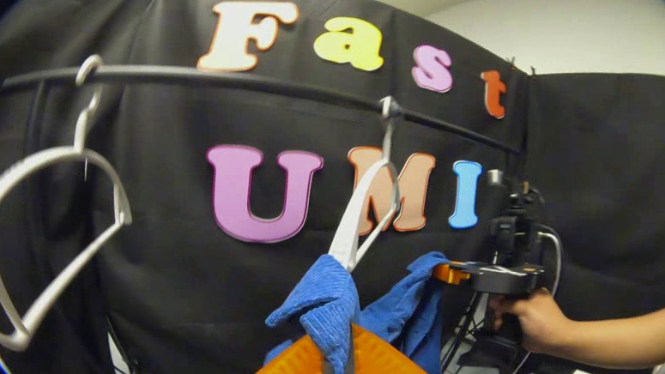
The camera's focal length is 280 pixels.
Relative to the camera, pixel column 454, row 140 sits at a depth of 94.1 cm.
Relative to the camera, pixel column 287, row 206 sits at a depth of 75.3 cm.
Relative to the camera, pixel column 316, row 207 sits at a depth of 78.8 cm.
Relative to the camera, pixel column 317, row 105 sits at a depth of 76.8 cm.
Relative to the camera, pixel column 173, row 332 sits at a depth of 61.7 cm.
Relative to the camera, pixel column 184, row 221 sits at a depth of 64.5 cm.
